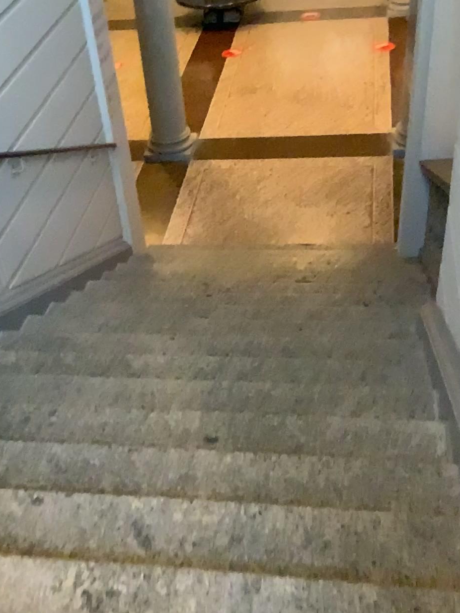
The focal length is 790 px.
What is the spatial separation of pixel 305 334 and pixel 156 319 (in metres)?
0.89

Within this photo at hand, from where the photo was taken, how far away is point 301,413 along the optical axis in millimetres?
3023

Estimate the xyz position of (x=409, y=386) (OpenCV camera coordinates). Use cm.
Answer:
(75, 34, 331)

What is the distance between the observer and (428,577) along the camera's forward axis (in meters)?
1.90

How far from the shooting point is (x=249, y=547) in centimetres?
207

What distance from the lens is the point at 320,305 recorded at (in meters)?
4.63

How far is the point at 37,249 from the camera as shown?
189 inches

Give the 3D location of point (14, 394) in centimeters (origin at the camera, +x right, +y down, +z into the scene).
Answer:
(-90, 37, 327)

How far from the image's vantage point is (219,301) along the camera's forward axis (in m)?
4.83

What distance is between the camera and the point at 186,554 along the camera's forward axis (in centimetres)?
204

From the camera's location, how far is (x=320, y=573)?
6.34 ft

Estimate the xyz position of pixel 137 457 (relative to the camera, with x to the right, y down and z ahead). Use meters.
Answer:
(-0.31, 0.51, 2.64)

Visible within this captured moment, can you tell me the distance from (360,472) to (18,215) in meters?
2.79

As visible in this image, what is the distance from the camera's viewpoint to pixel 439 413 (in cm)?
303
